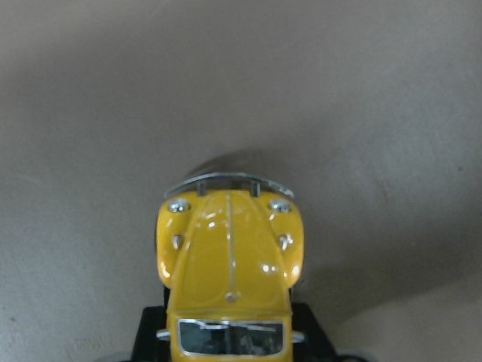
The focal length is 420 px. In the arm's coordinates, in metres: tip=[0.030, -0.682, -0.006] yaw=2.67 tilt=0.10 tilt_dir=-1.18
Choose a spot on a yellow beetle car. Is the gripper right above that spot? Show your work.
Yellow beetle car: at (228, 280)
Where the gripper would land: (225, 332)
Offset right in the picture ≈ 0.002 m
Offset up in the picture ≈ 0.030 m
Picture right, in the arm's axes = (cos(yaw), sin(yaw)) = (cos(2.67), sin(2.67)) = (-0.891, 0.454)
Picture up, in the arm's axes = (-sin(yaw), cos(yaw)) = (-0.454, -0.891)
Move = offset right * picture right + offset up * picture up = 0.002 * (-0.891, 0.454) + 0.030 * (-0.454, -0.891) = (-0.015, -0.026) m
New position = tip + move = (0.030, -0.682) + (-0.015, -0.026) = (0.015, -0.708) m
Distance to move = sqrt((-0.015)^2 + (-0.026)^2) = 0.030 m
Lined up (within 0.02 m)? 0.030 >= 0.02, so no
